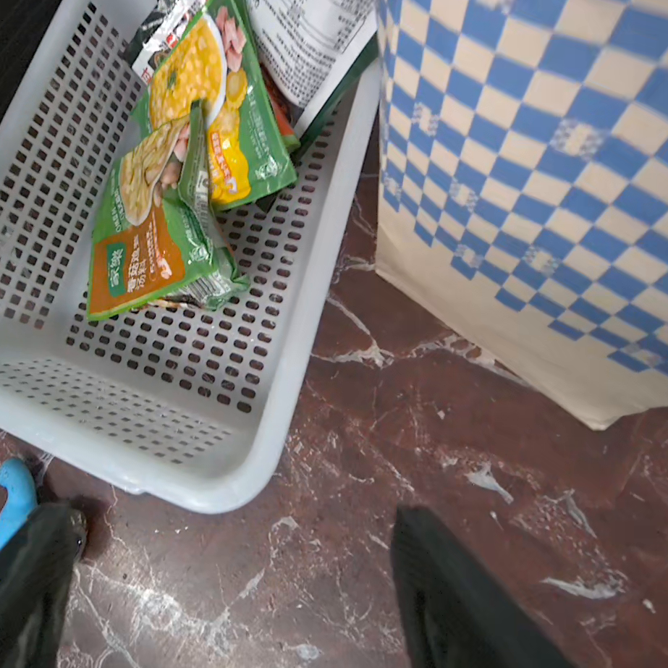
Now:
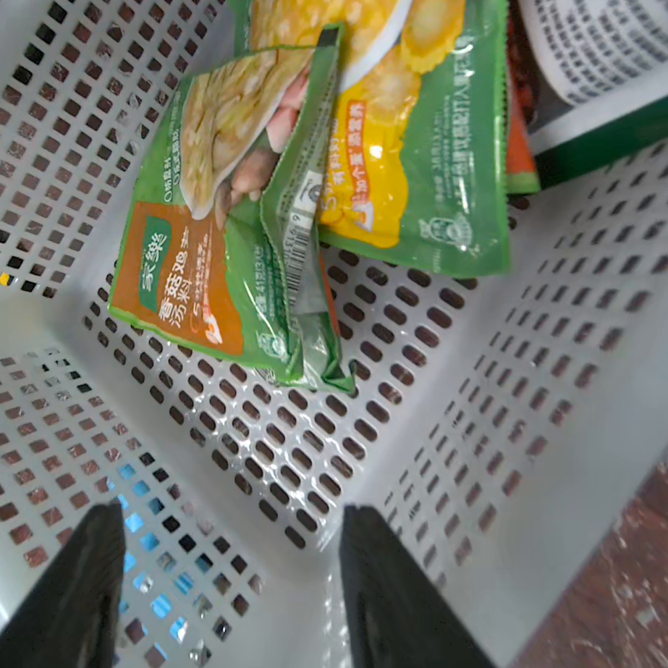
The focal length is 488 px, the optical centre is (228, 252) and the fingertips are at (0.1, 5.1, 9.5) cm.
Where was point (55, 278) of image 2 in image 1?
[42, 312]
